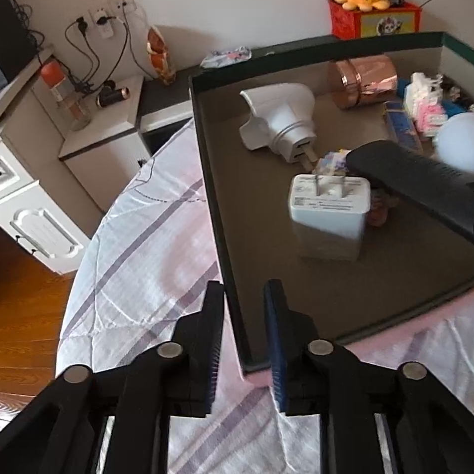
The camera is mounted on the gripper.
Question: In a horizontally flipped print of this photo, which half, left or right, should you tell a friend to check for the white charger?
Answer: Left.

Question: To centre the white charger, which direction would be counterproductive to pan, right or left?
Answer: Left.

